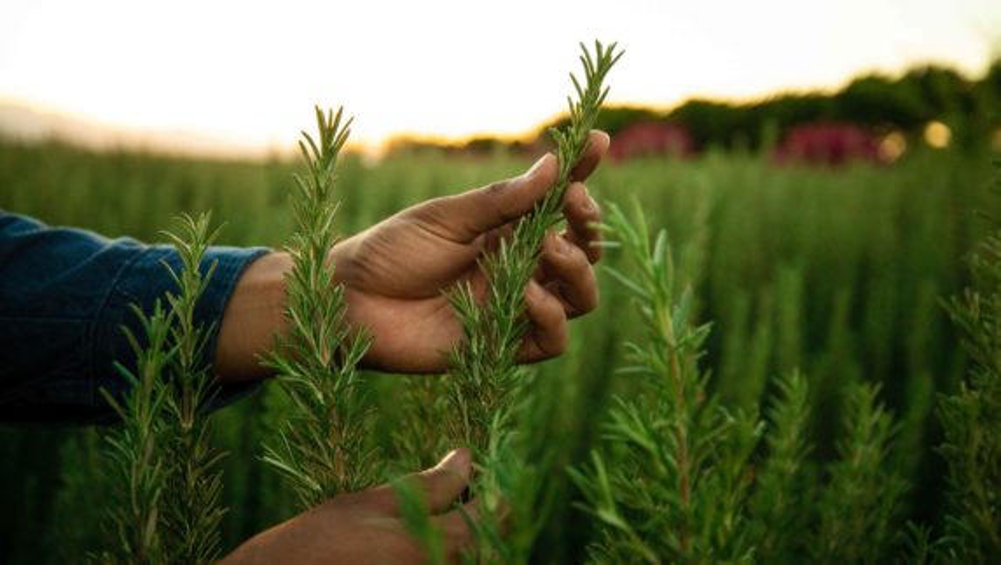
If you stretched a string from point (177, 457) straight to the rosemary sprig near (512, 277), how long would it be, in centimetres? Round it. 17 centimetres
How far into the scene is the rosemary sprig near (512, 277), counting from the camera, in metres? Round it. 0.47 metres
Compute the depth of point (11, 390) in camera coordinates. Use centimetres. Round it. 66 centimetres
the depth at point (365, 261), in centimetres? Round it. 63 centimetres
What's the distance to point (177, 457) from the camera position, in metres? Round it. 0.46 metres
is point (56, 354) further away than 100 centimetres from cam No
